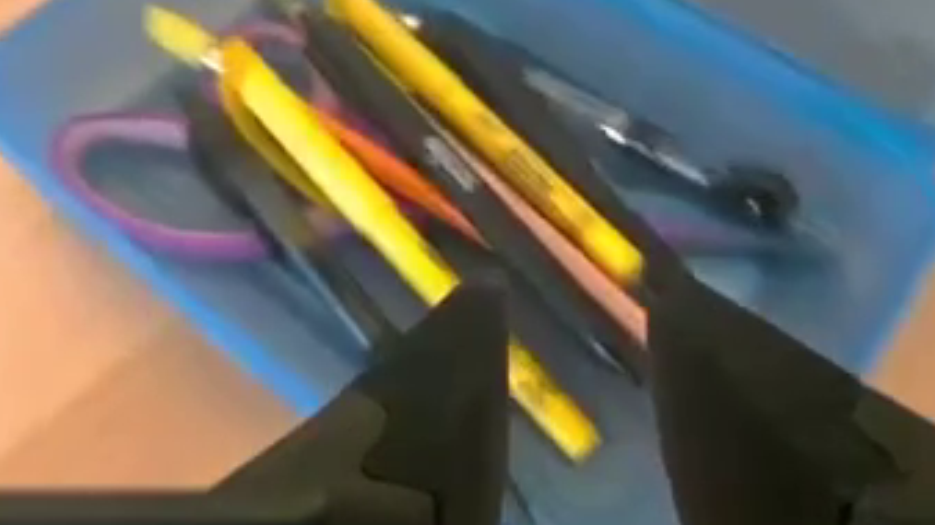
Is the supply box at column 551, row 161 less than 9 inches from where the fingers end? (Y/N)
Y
